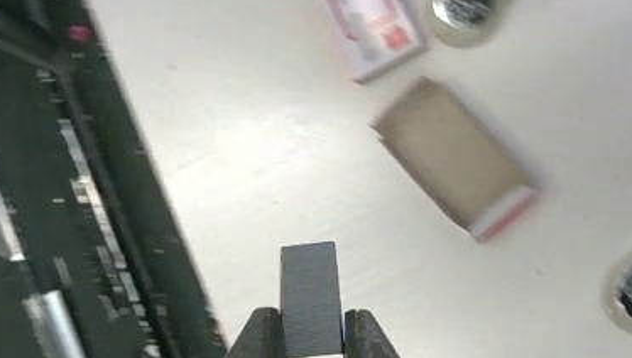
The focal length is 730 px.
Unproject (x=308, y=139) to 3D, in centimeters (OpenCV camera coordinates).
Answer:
(-0.4, -2.1, 40.0)

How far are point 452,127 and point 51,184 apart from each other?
0.239 meters

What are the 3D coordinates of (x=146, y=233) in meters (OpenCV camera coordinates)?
(-0.099, 0.032, 0.425)

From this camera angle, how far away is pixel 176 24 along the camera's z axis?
16.74 inches

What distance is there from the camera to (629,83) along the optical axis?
0.356 metres

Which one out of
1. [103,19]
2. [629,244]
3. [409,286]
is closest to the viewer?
[629,244]

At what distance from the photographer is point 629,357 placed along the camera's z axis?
348 mm

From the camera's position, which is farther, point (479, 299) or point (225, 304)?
point (225, 304)

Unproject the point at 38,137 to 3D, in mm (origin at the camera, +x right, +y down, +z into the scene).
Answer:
(-167, -24, 445)

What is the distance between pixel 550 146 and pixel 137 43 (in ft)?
0.780

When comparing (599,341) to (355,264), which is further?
(355,264)

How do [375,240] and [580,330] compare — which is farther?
[375,240]

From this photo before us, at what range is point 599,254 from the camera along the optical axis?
0.355 m

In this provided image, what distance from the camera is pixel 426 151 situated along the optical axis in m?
0.379

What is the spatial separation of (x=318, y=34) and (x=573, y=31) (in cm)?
13.1

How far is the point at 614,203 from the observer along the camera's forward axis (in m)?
0.355

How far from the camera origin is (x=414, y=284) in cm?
38.0

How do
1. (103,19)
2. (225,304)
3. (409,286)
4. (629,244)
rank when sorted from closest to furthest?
(629,244) < (409,286) < (225,304) < (103,19)

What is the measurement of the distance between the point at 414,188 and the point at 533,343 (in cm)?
9.9

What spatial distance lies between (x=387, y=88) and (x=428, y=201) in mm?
63

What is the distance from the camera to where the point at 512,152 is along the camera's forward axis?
1.213ft

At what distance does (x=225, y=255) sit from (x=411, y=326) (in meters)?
0.111

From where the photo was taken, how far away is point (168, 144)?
1.388ft
